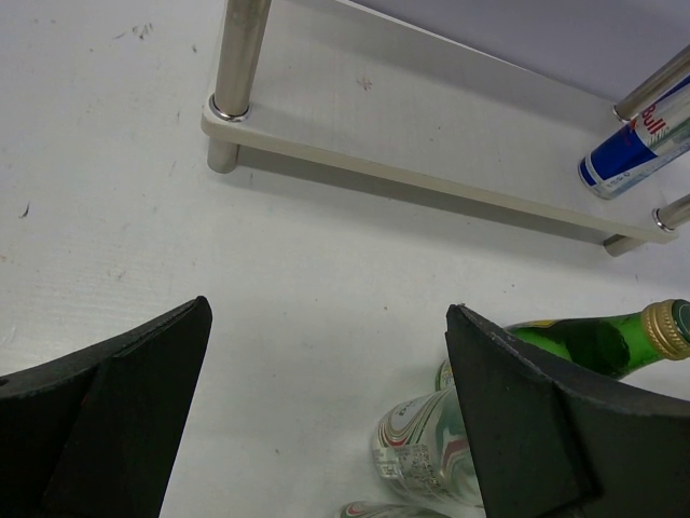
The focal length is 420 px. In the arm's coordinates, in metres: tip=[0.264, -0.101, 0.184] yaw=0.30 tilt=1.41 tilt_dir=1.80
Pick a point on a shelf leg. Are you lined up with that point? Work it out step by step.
Shelf leg: pixel (248, 15)
Going straight down, the gripper lands at: (242, 401)
Gap right in the image ≈ -0.047 m
Gap up in the image ≈ 0.184 m
Image right, in the arm's axes = (cos(yaw), sin(yaw)) = (cos(0.30), sin(0.30)) = (0.955, 0.296)
Image up, in the arm's axes = (-sin(yaw), cos(yaw)) = (-0.296, 0.955)
Move = gap right * image right + gap up * image up = -0.047 * (0.955, 0.296) + 0.184 * (-0.296, 0.955) = (-0.099, 0.162) m
Target = tip + move = (0.264, -0.101) + (-0.099, 0.162) = (0.165, 0.061) m
Length of the move = sqrt((-0.099)^2 + 0.162^2) = 0.190 m
Lined up (within 0.02 m)? 0.190 >= 0.02, so no
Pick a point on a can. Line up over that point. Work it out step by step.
Can: pixel (654, 137)
Going straight down, the gripper lands at: (242, 401)
Gap right in the image ≈ 0.307 m
Gap up in the image ≈ 0.221 m
Image right, in the arm's axes = (cos(yaw), sin(yaw)) = (cos(0.30), sin(0.30)) = (0.955, 0.296)
Image up, in the arm's axes = (-sin(yaw), cos(yaw)) = (-0.296, 0.955)
Move = gap right * image right + gap up * image up = 0.307 * (0.955, 0.296) + 0.221 * (-0.296, 0.955) = (0.228, 0.302) m
Target = tip + move = (0.264, -0.101) + (0.228, 0.302) = (0.492, 0.201) m
Length of the move = sqrt(0.228^2 + 0.302^2) = 0.378 m
Already lined up (within 0.02 m)? 0.378 >= 0.02, so no
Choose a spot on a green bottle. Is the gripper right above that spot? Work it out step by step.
Green bottle: pixel (615, 345)
Going straight down, the gripper lands at: (242, 401)
Gap right in the image ≈ 0.169 m
Gap up in the image ≈ 0.014 m
Image right, in the arm's axes = (cos(yaw), sin(yaw)) = (cos(0.30), sin(0.30)) = (0.955, 0.296)
Image up, in the arm's axes = (-sin(yaw), cos(yaw)) = (-0.296, 0.955)
Move = gap right * image right + gap up * image up = 0.169 * (0.955, 0.296) + 0.014 * (-0.296, 0.955) = (0.157, 0.063) m
Target = tip + move = (0.264, -0.101) + (0.157, 0.063) = (0.421, -0.038) m
Length of the move = sqrt(0.157^2 + 0.063^2) = 0.169 m
Lined up (within 0.02 m)? 0.169 >= 0.02, so no
